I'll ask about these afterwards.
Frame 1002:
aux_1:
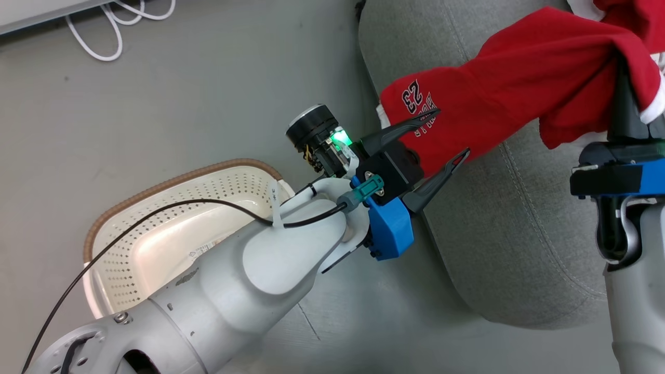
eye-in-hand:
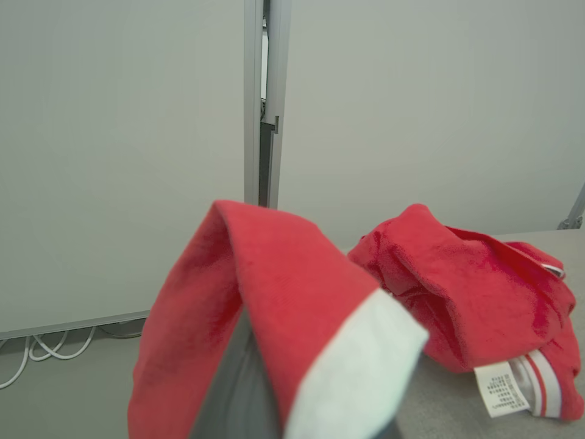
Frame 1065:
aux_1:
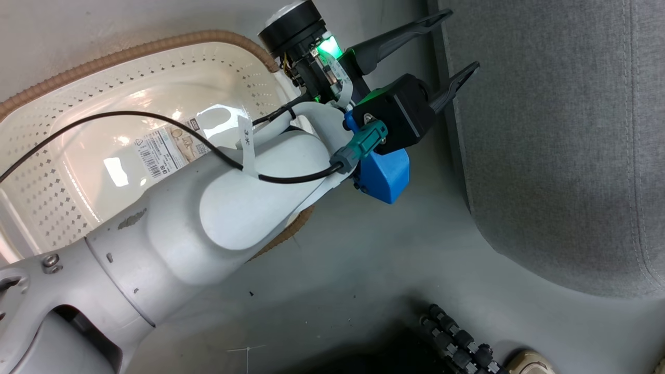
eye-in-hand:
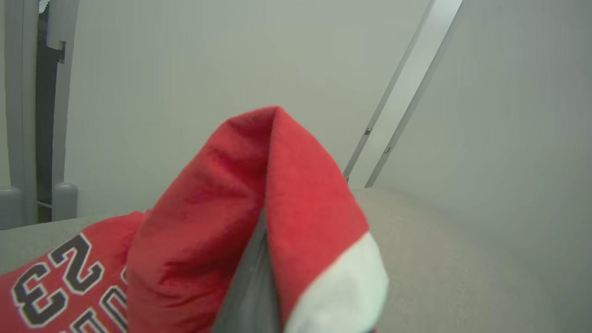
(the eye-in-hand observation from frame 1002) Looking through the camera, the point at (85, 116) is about 473 millimetres away.
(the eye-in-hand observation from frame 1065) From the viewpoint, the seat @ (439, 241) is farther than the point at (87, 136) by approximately 84 millimetres.
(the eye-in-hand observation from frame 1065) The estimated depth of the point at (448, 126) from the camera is 796 millimetres.
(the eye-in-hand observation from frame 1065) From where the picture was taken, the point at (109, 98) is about 406 millimetres away.
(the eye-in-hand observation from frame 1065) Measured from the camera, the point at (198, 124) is 550 millimetres away.
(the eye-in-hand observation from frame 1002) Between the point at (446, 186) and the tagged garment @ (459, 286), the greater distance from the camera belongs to the point at (446, 186).
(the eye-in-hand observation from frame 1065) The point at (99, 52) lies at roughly 364 millimetres from the camera.
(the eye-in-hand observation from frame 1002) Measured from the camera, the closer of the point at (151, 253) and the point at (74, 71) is the point at (74, 71).
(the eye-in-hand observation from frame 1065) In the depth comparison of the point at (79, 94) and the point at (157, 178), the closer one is the point at (79, 94).
